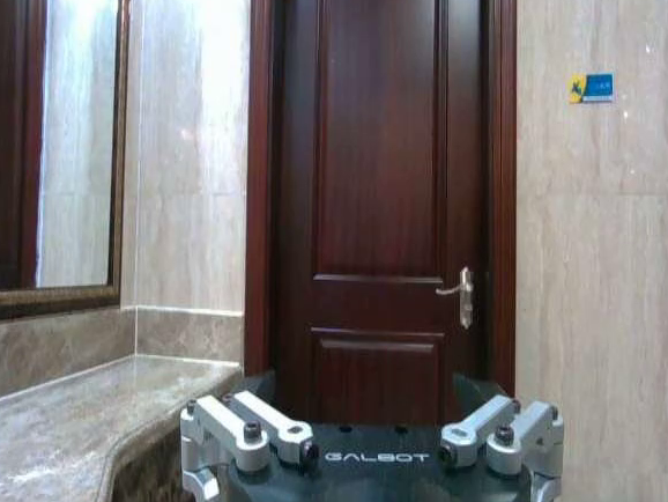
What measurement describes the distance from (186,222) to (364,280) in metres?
0.592

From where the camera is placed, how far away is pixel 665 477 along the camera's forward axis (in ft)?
3.254

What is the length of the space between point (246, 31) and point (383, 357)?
89.8 centimetres

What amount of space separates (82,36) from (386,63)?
950mm

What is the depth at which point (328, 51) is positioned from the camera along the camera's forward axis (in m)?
1.264

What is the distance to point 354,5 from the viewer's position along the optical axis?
125.6cm

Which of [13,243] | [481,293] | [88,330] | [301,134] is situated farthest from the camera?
[301,134]

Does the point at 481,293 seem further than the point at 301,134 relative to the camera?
No

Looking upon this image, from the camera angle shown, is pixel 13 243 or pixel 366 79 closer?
pixel 13 243

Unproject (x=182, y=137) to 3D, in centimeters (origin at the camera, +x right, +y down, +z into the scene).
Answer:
(-49.4, -27.8, 123.6)

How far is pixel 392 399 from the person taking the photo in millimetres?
1190

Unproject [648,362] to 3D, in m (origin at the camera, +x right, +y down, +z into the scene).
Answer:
(0.883, 0.235, 1.007)

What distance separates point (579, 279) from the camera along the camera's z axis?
103.9 cm

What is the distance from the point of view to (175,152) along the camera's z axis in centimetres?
123.8

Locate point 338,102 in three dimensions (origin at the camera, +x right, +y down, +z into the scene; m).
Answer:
(0.015, -0.371, 1.254)

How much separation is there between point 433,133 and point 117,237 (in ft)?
3.293

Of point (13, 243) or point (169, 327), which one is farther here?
point (169, 327)

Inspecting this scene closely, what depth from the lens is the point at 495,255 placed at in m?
1.068

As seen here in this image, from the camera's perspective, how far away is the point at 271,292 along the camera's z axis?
1.185m

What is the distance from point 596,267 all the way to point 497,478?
114.8cm

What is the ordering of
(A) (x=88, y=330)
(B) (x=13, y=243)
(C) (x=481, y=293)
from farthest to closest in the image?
(C) (x=481, y=293) → (A) (x=88, y=330) → (B) (x=13, y=243)

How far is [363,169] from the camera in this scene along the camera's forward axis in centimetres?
123.5

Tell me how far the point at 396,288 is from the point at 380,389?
24.9 centimetres
